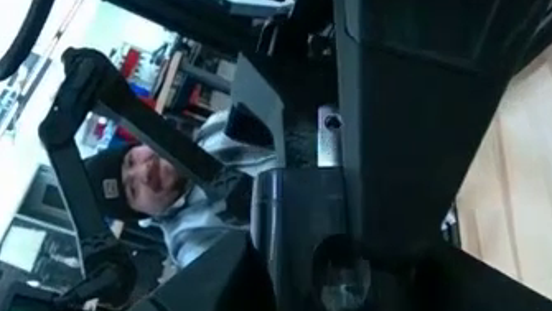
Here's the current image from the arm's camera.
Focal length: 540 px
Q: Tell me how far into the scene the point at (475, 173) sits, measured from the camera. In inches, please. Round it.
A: Around 20 inches.
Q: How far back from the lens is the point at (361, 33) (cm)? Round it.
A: Around 9 centimetres.
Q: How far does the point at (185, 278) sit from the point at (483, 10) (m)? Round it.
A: Around 0.07 metres.
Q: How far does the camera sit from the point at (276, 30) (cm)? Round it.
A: Around 16 centimetres.
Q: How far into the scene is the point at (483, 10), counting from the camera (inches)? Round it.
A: Around 4 inches.
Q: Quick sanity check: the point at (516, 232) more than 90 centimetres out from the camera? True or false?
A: False.
